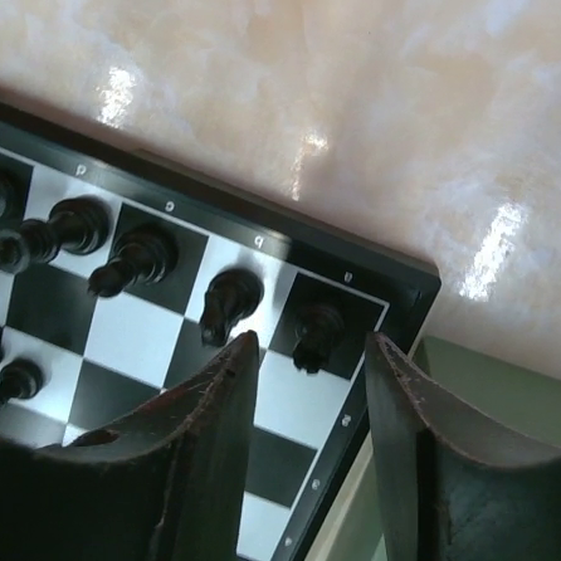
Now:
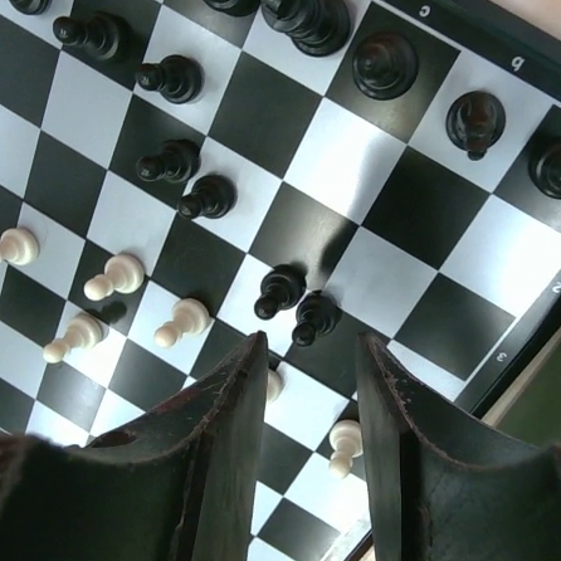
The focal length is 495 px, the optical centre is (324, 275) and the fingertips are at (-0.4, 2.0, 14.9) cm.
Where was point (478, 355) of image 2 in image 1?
[295, 486]
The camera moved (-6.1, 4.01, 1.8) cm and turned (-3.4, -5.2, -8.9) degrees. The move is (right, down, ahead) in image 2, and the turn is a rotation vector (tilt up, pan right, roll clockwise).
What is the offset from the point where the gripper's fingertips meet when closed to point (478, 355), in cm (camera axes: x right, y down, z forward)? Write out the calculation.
Match in image 1: (295, 486)
Lens distortion: small
Corrected for the turn = (295, 486) rotated by (3.4, 5.2, 8.9) degrees = (311, 448)
Shift in x = 311 − 478 = -167 px
Pixels from centre = 311 − 324 = -13 px
Depth = (focal length × move right − pixels from centre × move ahead) / shift = (495 × (-6.1) − (-13) × 1.8) / (-167) = (-3019.5 − (-23.4)) / (-167) = -2996.1 / (-167) = 17.9 cm
Right of the camera = (x − centre x) × depth / focal length = (478 − 324) × 17.9 / 495 = 5.6 cm
Down from the camera = (y − centre y) × depth / focal length = (355 − 275) × 17.9 / 495 = 2.9 cm
Offset = (right, down, depth) − fingertips = (5.6, 2.9, 17.9) − (-0.4, 2.0, 14.9) = (6.0, 0.9, 3.0) cm
Between the fingers? no
